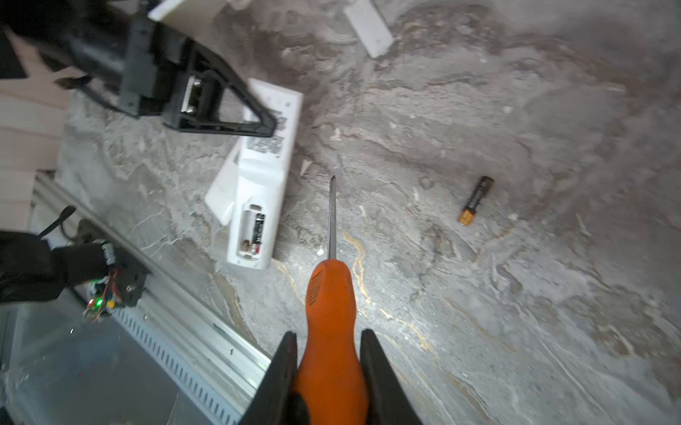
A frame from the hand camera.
The distance between the lens and point (122, 97) is 6.6 inches.
Measured in 3D, the distance from point (122, 97) to point (427, 327) is 12.1 inches.
Point (443, 57) lies at roughly 8.7 inches from the camera.
The straight-line distance between point (443, 57) and point (417, 111) is 1.9 inches.
